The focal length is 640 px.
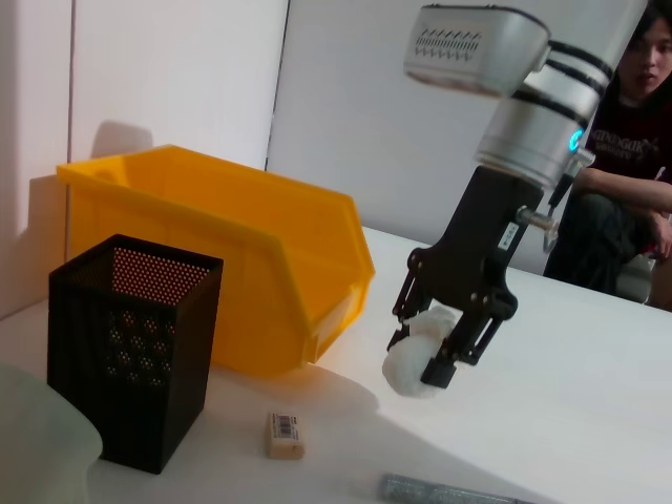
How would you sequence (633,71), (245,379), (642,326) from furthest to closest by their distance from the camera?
(633,71)
(642,326)
(245,379)

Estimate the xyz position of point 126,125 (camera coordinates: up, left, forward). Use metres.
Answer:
(0.114, 0.177, 0.563)

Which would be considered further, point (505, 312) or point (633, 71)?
point (633, 71)

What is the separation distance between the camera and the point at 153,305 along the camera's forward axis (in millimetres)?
333

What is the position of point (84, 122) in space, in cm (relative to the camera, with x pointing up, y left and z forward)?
(10.5, 19.2, 50.8)

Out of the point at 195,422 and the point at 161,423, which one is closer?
the point at 161,423

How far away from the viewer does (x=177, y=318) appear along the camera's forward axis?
0.334 metres

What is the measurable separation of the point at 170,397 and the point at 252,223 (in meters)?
0.246

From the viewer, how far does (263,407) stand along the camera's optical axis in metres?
0.448

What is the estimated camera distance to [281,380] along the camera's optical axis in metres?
0.485

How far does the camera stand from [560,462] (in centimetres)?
44.9

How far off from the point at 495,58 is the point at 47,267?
0.386m

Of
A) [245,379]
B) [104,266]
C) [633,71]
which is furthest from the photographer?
[633,71]

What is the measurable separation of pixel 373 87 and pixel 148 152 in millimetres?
373

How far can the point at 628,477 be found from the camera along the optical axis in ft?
1.467

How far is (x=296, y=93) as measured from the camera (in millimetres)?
872

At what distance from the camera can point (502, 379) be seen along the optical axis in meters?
0.544

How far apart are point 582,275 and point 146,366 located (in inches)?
65.22

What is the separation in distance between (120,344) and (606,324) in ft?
1.770

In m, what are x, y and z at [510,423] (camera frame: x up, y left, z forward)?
(-0.127, -0.137, 0.484)

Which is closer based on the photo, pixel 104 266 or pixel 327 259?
pixel 104 266

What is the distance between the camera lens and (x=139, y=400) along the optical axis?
35.4 cm

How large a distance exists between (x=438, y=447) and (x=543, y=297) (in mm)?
350
